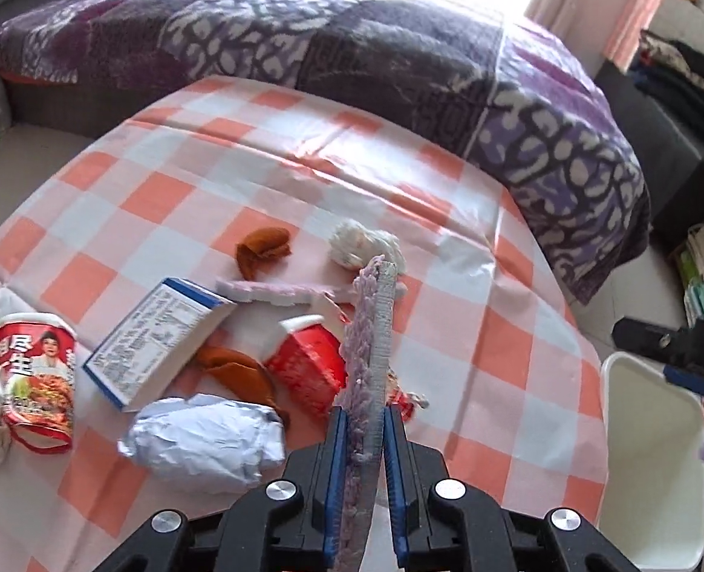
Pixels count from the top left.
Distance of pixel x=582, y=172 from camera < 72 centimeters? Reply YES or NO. YES.
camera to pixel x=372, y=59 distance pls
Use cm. Maybe 44.4 centimeters.
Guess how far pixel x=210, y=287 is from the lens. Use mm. 269 millimeters or so.
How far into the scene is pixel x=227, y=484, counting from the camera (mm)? Maybe 161 millimeters.
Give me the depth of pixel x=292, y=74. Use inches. I'd estimate 19.0 inches.
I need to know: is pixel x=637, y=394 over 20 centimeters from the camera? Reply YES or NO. YES.
